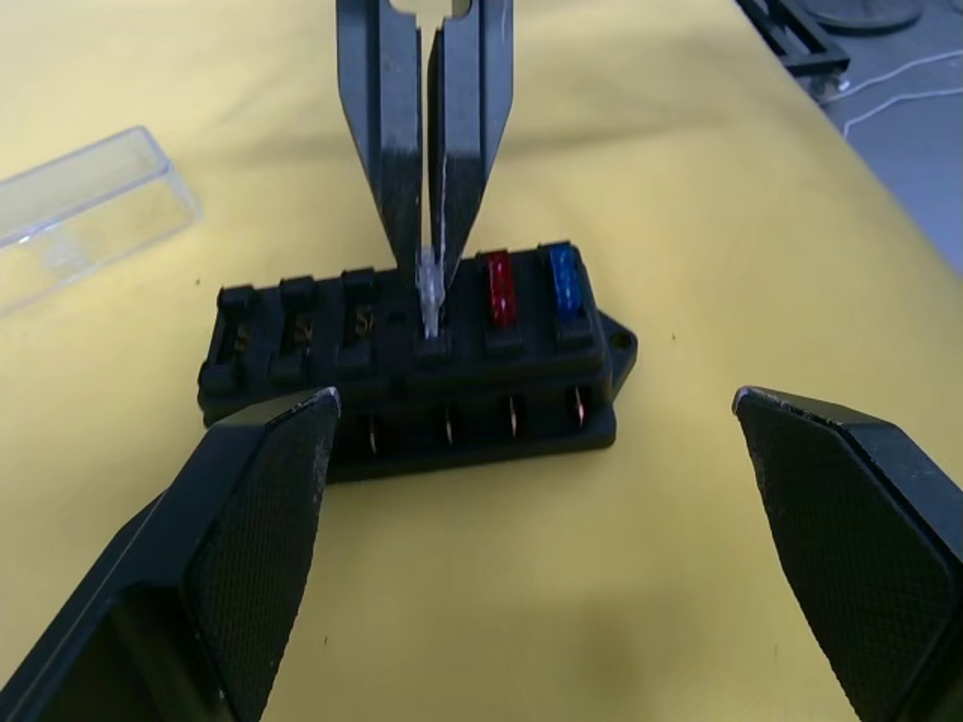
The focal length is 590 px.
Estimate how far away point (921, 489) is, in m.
0.064
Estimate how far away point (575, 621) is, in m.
0.118
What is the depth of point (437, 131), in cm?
12.2
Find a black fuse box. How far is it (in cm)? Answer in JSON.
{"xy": [519, 376], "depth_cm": 13.1}
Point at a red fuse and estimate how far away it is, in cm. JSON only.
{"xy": [503, 304], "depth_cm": 13.4}
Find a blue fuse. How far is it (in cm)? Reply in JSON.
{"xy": [560, 254], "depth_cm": 14.1}
